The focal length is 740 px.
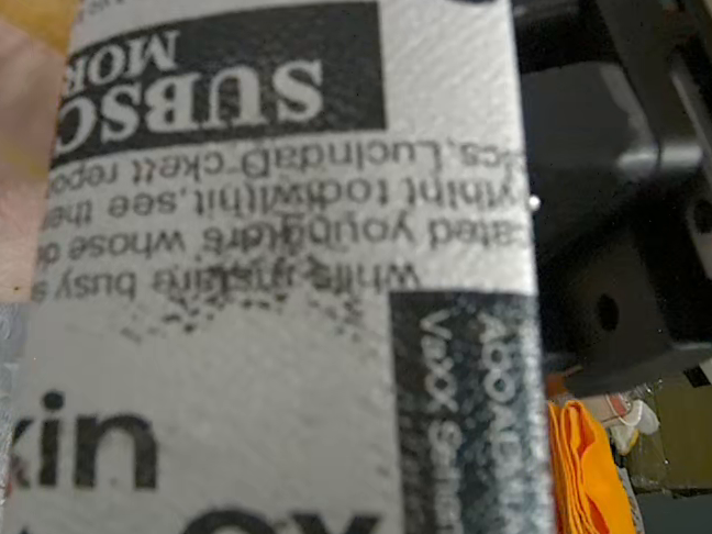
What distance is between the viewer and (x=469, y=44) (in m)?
0.088

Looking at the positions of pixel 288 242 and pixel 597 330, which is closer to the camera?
pixel 288 242

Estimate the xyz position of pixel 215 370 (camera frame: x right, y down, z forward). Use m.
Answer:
(-0.015, 0.010, 0.079)

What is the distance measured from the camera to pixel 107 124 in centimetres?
8.7

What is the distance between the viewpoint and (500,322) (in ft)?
0.269

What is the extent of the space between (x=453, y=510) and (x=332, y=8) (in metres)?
0.053

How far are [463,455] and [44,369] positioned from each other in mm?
46

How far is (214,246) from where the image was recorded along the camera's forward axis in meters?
0.082

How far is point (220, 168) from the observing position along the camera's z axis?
83 millimetres

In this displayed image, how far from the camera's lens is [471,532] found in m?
0.077

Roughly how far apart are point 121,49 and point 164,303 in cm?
3.2

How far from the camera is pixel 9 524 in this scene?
8.1 cm

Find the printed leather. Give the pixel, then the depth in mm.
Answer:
(270, 293), 80 mm

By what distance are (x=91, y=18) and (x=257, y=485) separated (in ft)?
0.197

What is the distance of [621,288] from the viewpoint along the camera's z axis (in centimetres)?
15.1

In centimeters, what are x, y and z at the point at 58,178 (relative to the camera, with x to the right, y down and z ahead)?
(-3.8, -1.0, 8.8)
